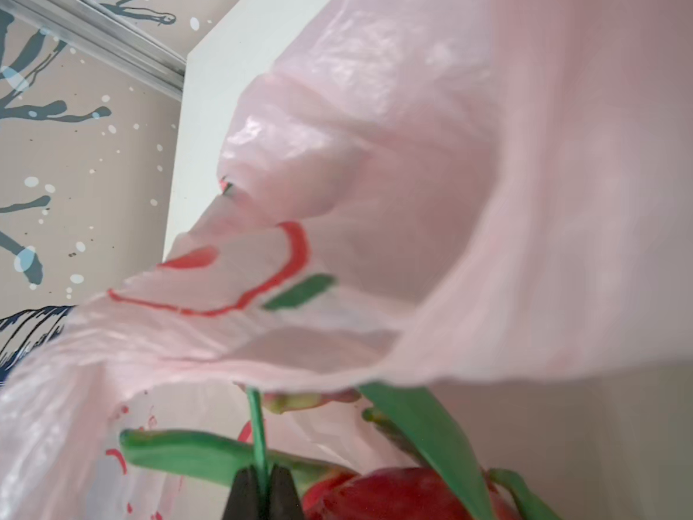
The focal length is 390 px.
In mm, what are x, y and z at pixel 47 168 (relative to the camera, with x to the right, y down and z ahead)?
(-364, -105, 418)

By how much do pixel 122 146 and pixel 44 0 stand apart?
0.580 feet

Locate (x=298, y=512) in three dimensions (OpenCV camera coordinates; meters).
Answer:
(-0.010, 0.046, 0.076)

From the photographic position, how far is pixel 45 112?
422 millimetres

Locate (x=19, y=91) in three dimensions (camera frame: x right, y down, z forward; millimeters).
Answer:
(-389, -190, 400)

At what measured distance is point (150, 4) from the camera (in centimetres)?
45.8

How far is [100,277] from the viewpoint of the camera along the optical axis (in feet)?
1.495

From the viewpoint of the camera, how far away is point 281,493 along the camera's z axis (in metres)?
0.080

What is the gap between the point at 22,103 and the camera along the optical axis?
0.402 m

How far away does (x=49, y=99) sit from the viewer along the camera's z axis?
16.78 inches

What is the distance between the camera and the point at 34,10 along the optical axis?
0.409 meters

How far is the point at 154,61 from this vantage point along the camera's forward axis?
51.9cm

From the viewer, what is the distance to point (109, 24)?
46.6 centimetres

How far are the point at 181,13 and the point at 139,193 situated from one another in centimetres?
22.6
